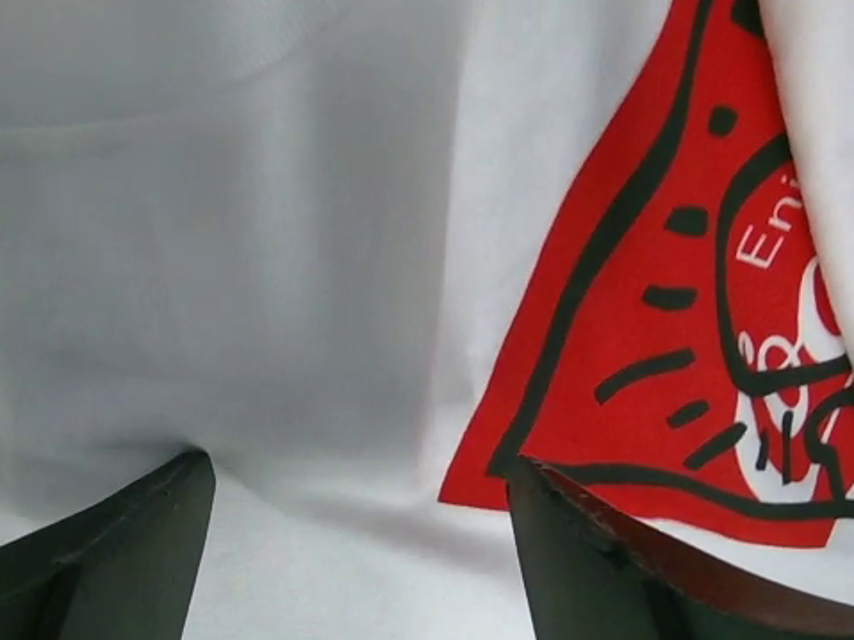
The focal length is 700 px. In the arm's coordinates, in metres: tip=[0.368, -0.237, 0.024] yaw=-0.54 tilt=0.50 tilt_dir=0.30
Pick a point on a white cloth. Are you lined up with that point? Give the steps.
White cloth: at (845, 9)
Spot straight below the gripper: (335, 439)
Offset right in the image ≈ 0.110 m
Offset up in the image ≈ 0.089 m
Image right, in the arm's axes = (cos(yaw), sin(yaw)) = (cos(-0.54), sin(-0.54)) = (0.858, -0.514)
Image up, in the arm's axes = (-sin(yaw), cos(yaw)) = (0.514, 0.858)
Move = offset right · image right + offset up · image up = 0.110 · (0.858, -0.514) + 0.089 · (0.514, 0.858) = (0.140, 0.020) m
Target = tip + move = (0.368, -0.237) + (0.140, 0.020) = (0.508, -0.217) m
Length of the move = √(0.140² + 0.020²) = 0.141 m
Lined up (within 0.02 m)? 0.141 ≥ 0.02, so no
